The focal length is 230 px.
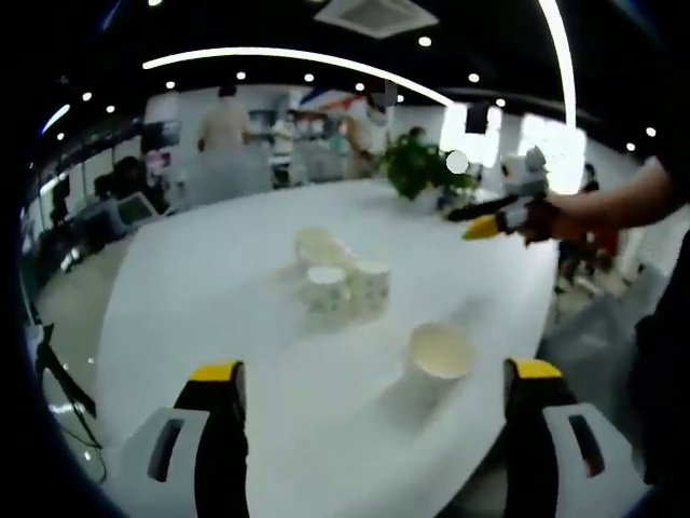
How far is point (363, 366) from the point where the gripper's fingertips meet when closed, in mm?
173

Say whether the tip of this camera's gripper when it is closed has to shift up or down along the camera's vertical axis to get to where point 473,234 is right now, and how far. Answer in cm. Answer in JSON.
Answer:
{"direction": "up", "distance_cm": 8.8}

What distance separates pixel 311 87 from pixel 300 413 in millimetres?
5993

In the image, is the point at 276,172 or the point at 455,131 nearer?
the point at 276,172

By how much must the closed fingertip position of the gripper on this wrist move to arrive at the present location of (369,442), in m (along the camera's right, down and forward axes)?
(0.002, 0.134, 0.063)

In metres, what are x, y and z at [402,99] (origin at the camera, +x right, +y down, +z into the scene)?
(0.982, -4.877, 5.445)

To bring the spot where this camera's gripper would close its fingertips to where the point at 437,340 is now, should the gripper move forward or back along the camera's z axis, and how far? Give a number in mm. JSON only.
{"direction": "forward", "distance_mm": 91}

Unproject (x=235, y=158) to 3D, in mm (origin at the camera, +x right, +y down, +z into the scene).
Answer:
(-640, -514, 876)

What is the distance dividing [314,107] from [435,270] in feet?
18.36

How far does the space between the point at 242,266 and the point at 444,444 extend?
19.25 inches

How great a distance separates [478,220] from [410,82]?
528.1 cm

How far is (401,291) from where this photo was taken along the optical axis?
42.4cm

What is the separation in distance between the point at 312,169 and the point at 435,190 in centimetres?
217.0

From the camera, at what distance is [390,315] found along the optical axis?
1.206 feet

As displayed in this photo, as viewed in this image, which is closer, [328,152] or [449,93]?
[328,152]

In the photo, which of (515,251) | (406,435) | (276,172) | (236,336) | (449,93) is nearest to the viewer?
(406,435)

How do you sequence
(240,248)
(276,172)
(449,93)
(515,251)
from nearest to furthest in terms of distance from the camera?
(240,248), (515,251), (276,172), (449,93)

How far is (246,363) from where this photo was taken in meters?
0.25

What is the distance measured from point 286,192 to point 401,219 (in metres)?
0.62

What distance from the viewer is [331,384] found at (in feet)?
0.81

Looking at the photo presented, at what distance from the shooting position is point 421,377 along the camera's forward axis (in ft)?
0.62

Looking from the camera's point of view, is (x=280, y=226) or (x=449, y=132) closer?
(x=280, y=226)

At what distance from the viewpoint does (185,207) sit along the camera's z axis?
0.79 metres

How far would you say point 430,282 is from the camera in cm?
46.0

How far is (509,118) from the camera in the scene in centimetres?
374.0

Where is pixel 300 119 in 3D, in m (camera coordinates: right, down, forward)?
(-1.578, -3.341, 4.315)

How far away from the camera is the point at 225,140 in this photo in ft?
5.42
